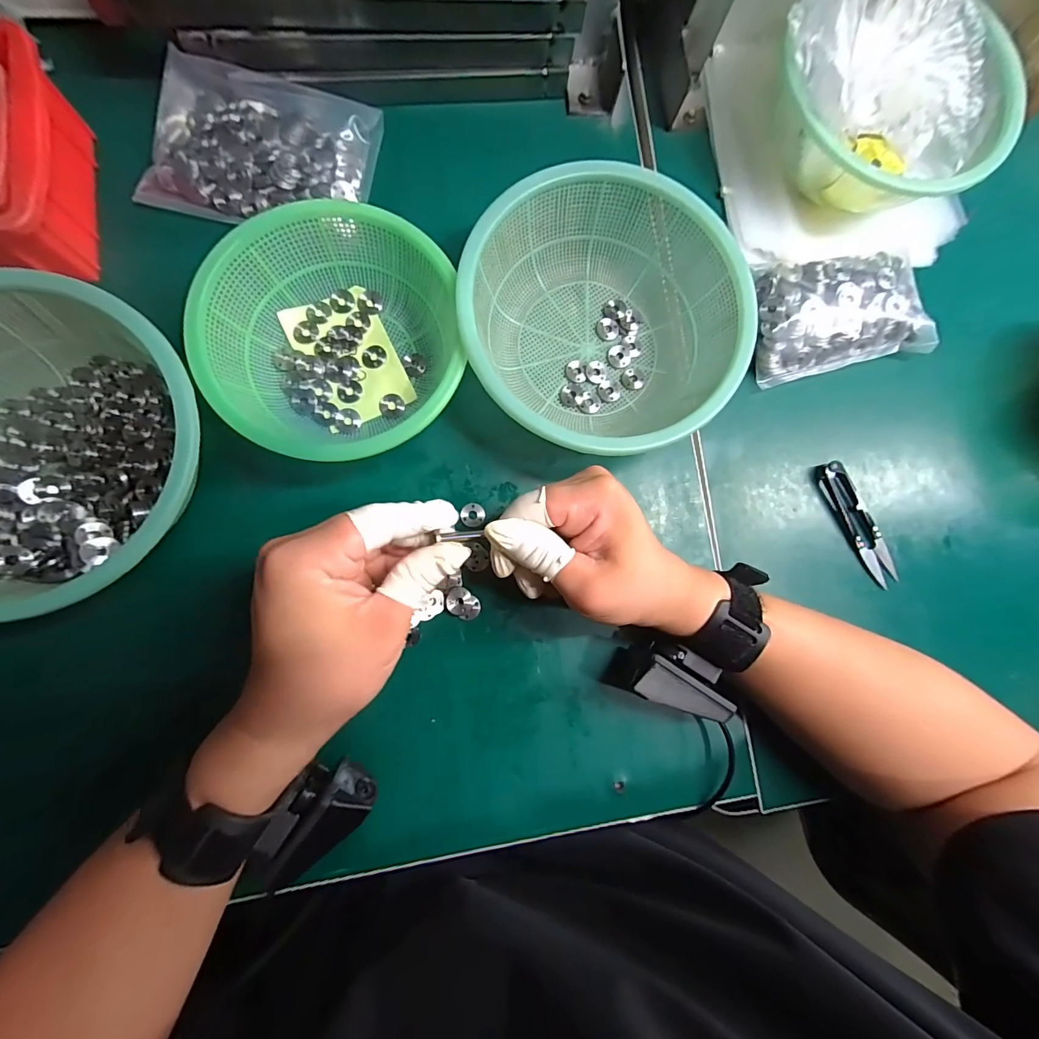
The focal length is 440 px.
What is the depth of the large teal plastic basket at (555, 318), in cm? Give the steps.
Edge pixels: (456, 308), (757, 308)
True span: about 20.7 cm
Span in the image = 757 - 456 = 301 px
Depth = focal length * true span / span in the image = 440 * 20.7 / 301 = 30.3 cm
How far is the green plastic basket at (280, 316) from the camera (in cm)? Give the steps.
Edge pixels: (182, 334), (459, 334)
True span: about 18.1 cm
Span in the image = 459 - 182 = 277 px
Depth = focal length * true span / span in the image = 440 * 18.1 / 277 = 28.8 cm
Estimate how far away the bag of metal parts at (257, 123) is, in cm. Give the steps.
Edge pixels: (155, 121), (374, 172)
True span: about 16.5 cm
Span in the image = sqrt((374 - 155)^2 + (172 - 121)^2) = 225 px
Depth = focal length * true span / span in the image = 440 * 16.5 / 225 = 32.3 cm
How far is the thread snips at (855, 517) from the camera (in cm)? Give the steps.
Edge pixels: (819, 465), (887, 590)
True span: about 11.0 cm
Span in the image = sqrt((887 - 819)^2 + (590 - 465)^2) = 142 px
Depth = focal length * true span / span in the image = 440 * 11.0 / 142 = 34.1 cm
